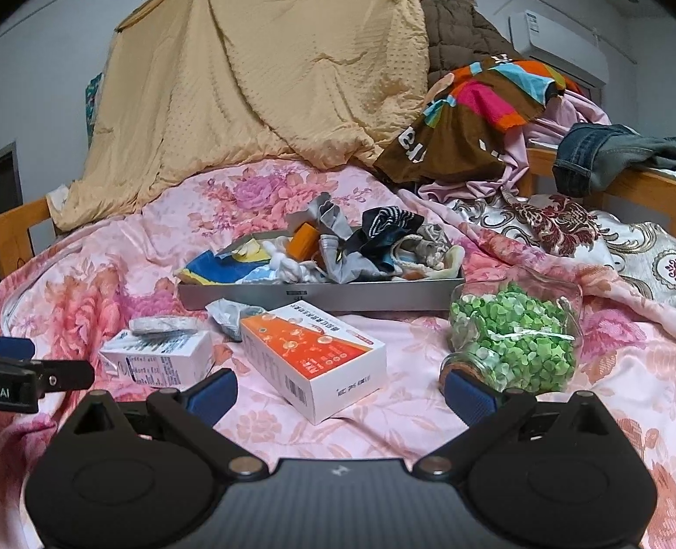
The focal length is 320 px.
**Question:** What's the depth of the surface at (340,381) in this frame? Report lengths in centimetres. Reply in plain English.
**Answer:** I'd say 22.9 cm.

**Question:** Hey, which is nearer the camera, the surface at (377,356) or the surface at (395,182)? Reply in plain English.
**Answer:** That would be the surface at (377,356).

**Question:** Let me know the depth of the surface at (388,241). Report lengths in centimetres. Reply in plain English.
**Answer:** Its depth is about 35.7 cm.

